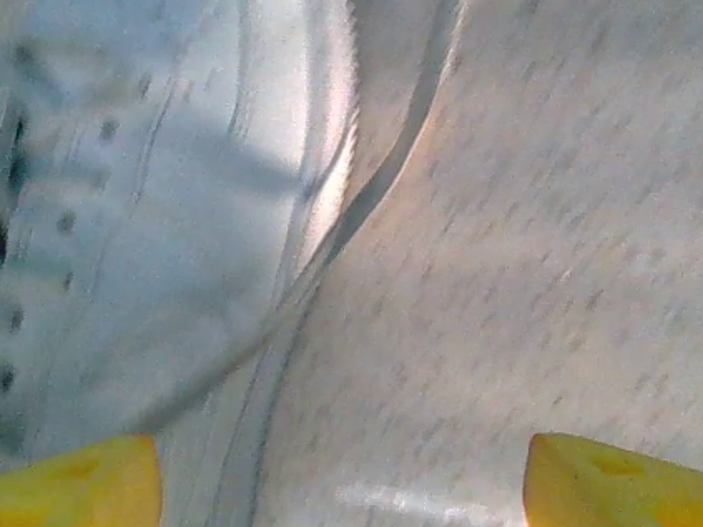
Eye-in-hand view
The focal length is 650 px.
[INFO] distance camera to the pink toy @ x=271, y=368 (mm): not found
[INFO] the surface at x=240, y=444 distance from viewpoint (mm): 207
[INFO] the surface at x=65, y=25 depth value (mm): 161
